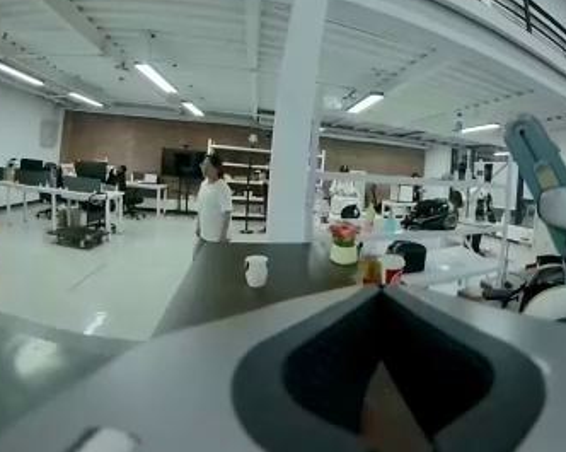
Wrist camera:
nearest to cam (the knife near (532, 156)|the point at (464, 16)) = knife near (532, 156)
the point at (471, 23)/the point at (490, 266) closer to camera = point at (471, 23)
the point at (278, 229) observed depth (m) = 1.52
estimated depth of the point at (331, 229) (m) = 1.10
